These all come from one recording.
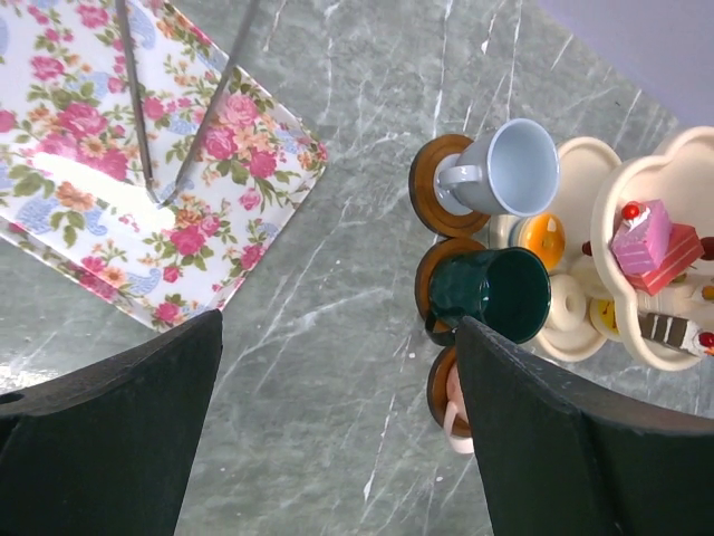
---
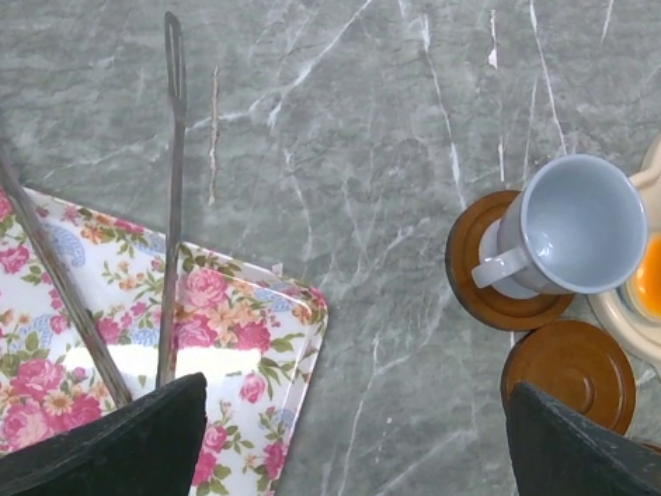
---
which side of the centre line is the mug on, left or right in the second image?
Right.

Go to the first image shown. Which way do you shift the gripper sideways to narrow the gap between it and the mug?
Right.

